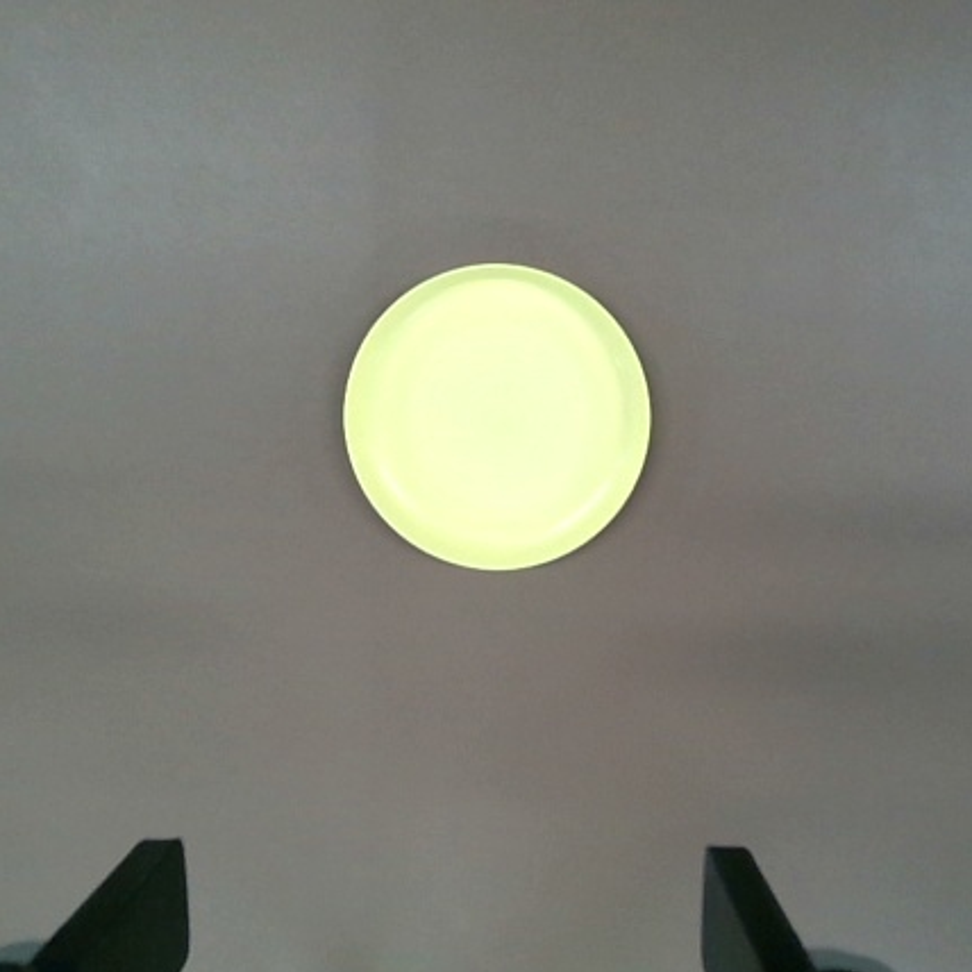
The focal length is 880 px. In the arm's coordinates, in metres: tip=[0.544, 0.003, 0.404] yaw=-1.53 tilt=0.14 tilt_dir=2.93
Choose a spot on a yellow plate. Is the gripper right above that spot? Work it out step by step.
Yellow plate: pixel (498, 387)
Spot straight below the gripper: (511, 484)
Offset right in the picture: about -0.007 m
Offset up in the picture: about 0.060 m
Picture right, in the arm's axes = (cos(yaw), sin(yaw)) = (cos(-1.53), sin(-1.53)) = (0.041, -0.999)
Picture up, in the arm's axes = (-sin(yaw), cos(yaw)) = (0.999, 0.041)
Move = offset right * picture right + offset up * picture up = -0.007 * (0.041, -0.999) + 0.060 * (0.999, 0.041) = (0.060, 0.009) m
New position = tip + move = (0.544, 0.003) + (0.060, 0.009) = (0.604, 0.012) m
Length of the move = sqrt(0.060^2 + 0.009^2) = 0.061 m
Lined up (within 0.02 m)? 0.061 >= 0.02, so no
